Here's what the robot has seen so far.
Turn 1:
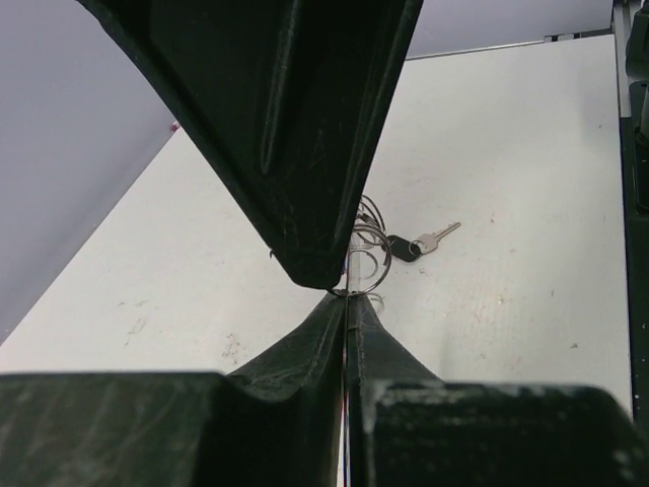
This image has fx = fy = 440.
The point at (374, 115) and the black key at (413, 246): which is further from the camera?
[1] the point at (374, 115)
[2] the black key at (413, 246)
2
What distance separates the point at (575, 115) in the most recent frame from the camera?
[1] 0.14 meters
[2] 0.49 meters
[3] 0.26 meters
2
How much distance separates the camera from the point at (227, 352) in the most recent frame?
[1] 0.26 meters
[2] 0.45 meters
2
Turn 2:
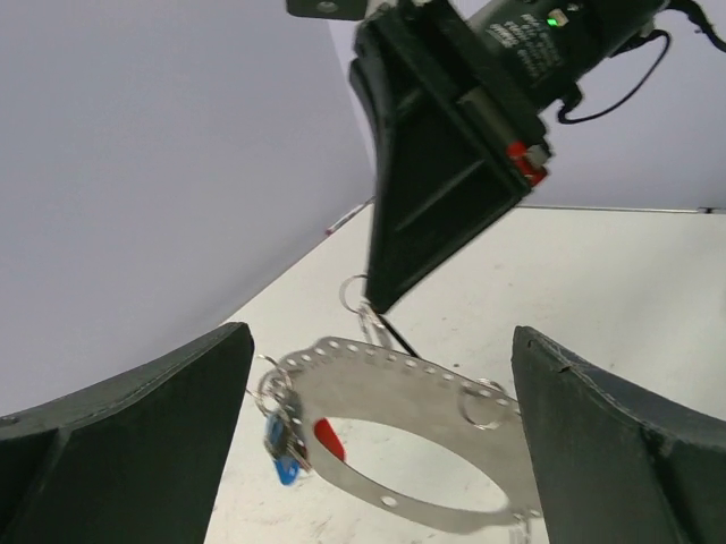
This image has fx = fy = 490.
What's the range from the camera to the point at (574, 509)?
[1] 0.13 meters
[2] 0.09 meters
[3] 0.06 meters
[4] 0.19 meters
2
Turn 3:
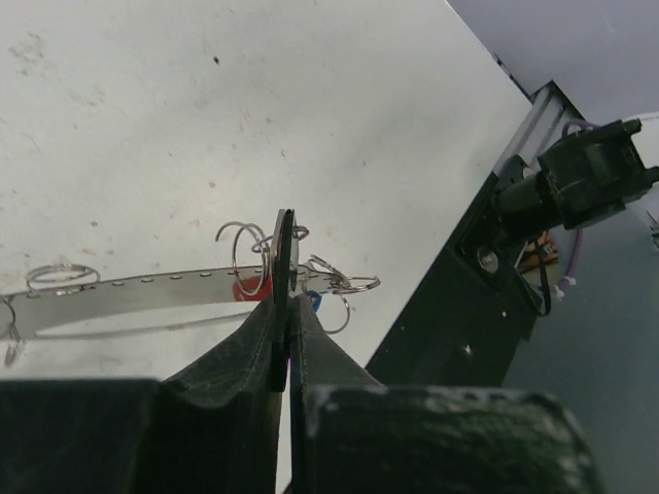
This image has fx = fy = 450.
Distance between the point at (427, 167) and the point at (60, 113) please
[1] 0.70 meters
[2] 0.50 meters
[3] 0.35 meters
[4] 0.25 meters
3
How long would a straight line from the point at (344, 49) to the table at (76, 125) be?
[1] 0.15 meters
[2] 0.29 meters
2
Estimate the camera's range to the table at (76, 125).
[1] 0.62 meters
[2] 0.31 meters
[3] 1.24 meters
2
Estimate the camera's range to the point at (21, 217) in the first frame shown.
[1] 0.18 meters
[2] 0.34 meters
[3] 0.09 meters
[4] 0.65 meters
4
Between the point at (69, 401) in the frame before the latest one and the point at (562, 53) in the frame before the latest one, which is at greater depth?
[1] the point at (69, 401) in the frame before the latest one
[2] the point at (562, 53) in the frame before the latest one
2
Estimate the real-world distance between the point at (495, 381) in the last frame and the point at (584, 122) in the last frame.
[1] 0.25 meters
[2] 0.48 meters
2
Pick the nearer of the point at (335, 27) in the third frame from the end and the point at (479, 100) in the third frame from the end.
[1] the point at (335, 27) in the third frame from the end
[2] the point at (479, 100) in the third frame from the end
1
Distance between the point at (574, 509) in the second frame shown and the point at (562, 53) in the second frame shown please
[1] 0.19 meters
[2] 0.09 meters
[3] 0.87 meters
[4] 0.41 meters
1
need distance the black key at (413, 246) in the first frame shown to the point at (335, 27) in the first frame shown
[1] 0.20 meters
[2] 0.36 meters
2
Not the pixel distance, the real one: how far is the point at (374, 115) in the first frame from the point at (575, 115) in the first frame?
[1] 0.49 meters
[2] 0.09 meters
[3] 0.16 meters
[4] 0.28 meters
1
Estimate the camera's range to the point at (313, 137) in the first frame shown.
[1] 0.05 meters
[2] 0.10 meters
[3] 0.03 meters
2
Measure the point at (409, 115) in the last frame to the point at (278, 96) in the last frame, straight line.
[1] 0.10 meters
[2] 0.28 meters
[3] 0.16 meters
3
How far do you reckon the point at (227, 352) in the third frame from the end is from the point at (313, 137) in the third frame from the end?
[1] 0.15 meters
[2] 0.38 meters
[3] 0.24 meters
2
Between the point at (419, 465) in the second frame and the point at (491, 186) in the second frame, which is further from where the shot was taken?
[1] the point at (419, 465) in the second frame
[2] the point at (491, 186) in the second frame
1
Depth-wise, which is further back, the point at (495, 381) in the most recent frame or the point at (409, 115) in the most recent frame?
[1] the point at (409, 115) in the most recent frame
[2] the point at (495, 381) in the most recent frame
1
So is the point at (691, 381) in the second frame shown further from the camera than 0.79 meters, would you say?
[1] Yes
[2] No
2
